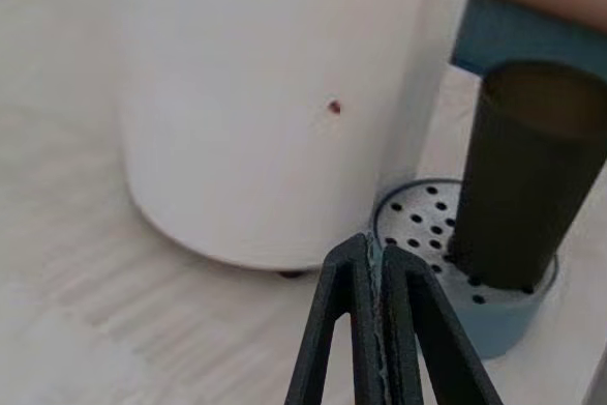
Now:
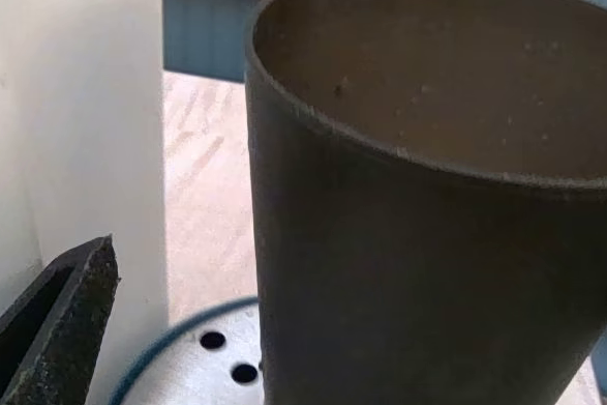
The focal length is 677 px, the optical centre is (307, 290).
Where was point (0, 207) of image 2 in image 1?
[389, 103]
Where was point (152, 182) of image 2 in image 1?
[428, 114]
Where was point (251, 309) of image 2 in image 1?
[453, 185]
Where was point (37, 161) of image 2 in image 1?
[402, 92]
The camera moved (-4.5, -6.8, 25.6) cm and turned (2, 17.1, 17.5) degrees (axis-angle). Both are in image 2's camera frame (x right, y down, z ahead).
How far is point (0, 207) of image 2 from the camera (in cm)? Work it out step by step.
In image 1: (389, 103)
Lens distortion: small
Without the rotation = (389, 103) rotated by (-2, -17.1, -17.5) degrees = (131, 139)
Disparity in x = 131 − 0 = 131 px
Pixels from centre = 131 − 307 = -176 px
Depth = (focal length × move right − pixels from centre × move ahead) / disparity = (677 × (-4.5) − (-176) × 25.6) / 131 = (-3046.5 − (-4505.6)) / 131 = 1459.1 / 131 = 11.1 cm
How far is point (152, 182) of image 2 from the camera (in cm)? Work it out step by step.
In image 1: (428, 114)
Lens distortion: small
Without the rotation = (428, 114) rotated by (-2, -17.1, -17.5) degrees = (172, 141)
Disparity in y = 141 − 182 = -41 px
Pixels from centre = 141 − 290 = -149 px
Depth = (focal length × move down − pixels from centre × move ahead) / disparity = (677 × (-6.8) − (-149) × 25.6) / (-41) = (-4603.6 − (-3814.4)) / (-41) = -789.2 / (-41) = 19.2 cm
